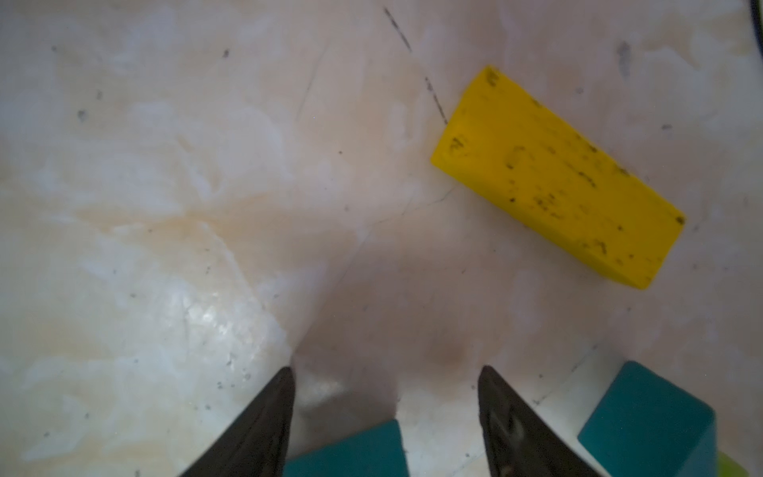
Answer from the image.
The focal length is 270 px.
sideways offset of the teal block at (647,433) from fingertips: Right 101 mm.
